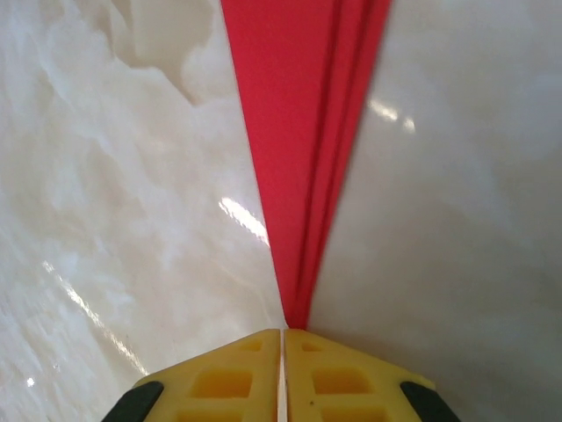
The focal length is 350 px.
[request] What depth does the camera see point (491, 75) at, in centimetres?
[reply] 6.1 cm
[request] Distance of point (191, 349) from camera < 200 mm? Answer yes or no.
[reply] yes
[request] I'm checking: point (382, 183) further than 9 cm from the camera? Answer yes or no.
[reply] no
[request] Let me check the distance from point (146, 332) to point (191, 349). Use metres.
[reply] 0.021 m
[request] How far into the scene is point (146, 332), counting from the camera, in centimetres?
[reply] 12.0 cm
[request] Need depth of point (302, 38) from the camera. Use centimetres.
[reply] 7.4 cm
